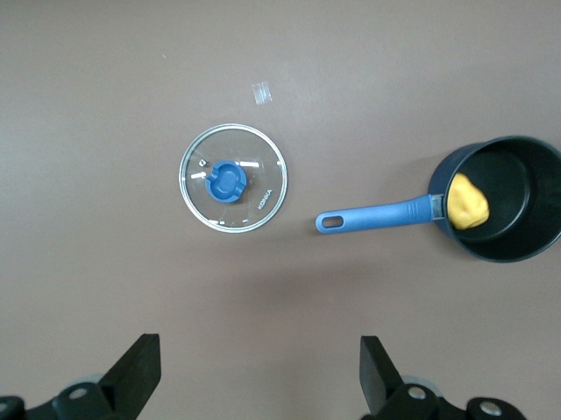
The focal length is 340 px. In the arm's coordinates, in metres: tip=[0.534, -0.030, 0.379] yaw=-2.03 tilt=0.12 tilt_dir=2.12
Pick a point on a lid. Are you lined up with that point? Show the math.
Lid: at (232, 170)
Where the gripper would land: (292, 206)
Gap right in the image ≈ -0.084 m
Gap up in the image ≈ 0.062 m
Image right, in the arm's axes = (cos(yaw), sin(yaw)) = (cos(-2.03), sin(-2.03)) = (-0.443, -0.896)
Image up, in the arm's axes = (-sin(yaw), cos(yaw)) = (0.896, -0.443)
Move = gap right · image right + gap up · image up = -0.084 · (-0.443, -0.896) + 0.062 · (0.896, -0.443) = (0.093, 0.048) m
New position = tip + move = (0.534, -0.030) + (0.093, 0.048) = (0.627, 0.018) m
Distance to move = √(0.093² + 0.048²) = 0.105 m
Lined up (within 0.02 m)? 0.105 ≥ 0.02, so no
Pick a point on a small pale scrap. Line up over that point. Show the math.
Small pale scrap: at (261, 92)
Where the gripper would land: (292, 206)
Gap right in the image ≈ -0.045 m
Gap up in the image ≈ 0.177 m
Image right, in the arm's axes = (cos(yaw), sin(yaw)) = (cos(-2.03), sin(-2.03)) = (-0.443, -0.896)
Image up, in the arm's axes = (-sin(yaw), cos(yaw)) = (0.896, -0.443)
Move = gap right · image right + gap up · image up = -0.045 · (-0.443, -0.896) + 0.177 · (0.896, -0.443) = (0.179, -0.038) m
New position = tip + move = (0.534, -0.030) + (0.179, -0.038) = (0.713, -0.068) m
Distance to move = √(0.179² + (-0.038)²) = 0.183 m
Lined up to begin with (within 0.02 m)? 0.183 ≥ 0.02, so no
